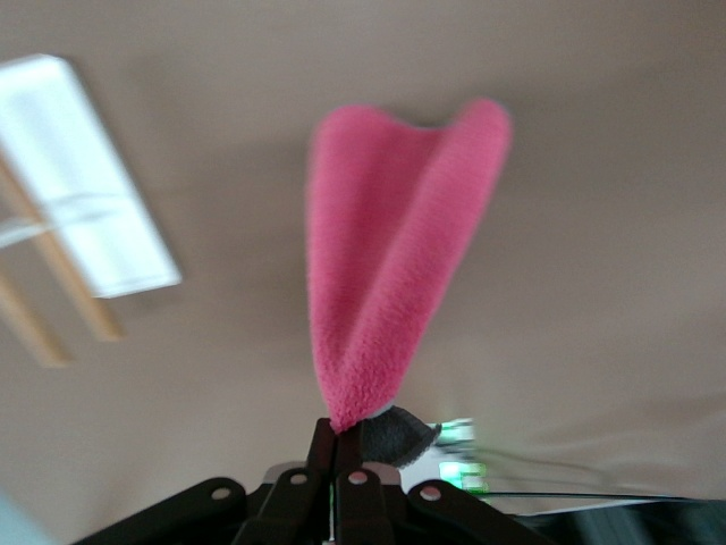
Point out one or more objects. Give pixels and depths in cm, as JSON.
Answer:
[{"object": "cloth", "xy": [397, 260], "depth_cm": 20.4}]

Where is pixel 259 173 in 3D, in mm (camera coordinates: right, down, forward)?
(-108, -105, 443)

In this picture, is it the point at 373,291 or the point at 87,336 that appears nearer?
the point at 373,291

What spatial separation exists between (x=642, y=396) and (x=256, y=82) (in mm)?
618

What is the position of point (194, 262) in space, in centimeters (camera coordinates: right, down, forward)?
(-19.4, -1.6, 49.5)

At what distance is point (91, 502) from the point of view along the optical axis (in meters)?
0.73

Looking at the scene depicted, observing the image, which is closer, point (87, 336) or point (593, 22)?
point (593, 22)

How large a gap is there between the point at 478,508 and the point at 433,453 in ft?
1.83

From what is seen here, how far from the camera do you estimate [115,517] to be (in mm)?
749

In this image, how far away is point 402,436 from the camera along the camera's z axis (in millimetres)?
189

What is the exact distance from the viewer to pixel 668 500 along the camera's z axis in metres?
0.71

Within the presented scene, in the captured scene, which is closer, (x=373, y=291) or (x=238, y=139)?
(x=373, y=291)

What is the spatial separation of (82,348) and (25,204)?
0.907ft

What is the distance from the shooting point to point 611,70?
0.39 metres

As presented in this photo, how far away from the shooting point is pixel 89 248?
482 mm

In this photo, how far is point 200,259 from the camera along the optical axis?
49.4 cm

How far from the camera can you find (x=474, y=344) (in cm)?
55.1

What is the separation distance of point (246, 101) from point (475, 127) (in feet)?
0.69
